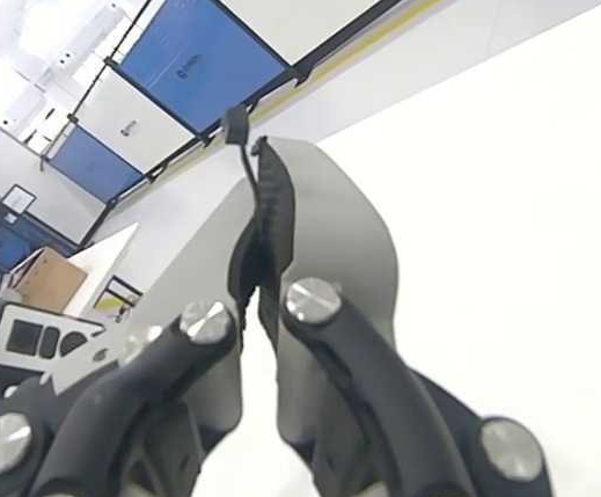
Q1. What's the distance from my viewpoint to point <305, 212>? Roughly is fine.
A1. Approximately 11 centimetres

Q2. Calculate the distance from point <309, 173> to point <39, 122>. Roughly is fine.
A2. Approximately 574 centimetres

Q3. Looking at this photo, what's the depth of point <39, 122>? Roughly is fine.
A3. Approximately 505 centimetres

Q4. Point <577, 37> further away than point <291, 102>?
A4. Nope

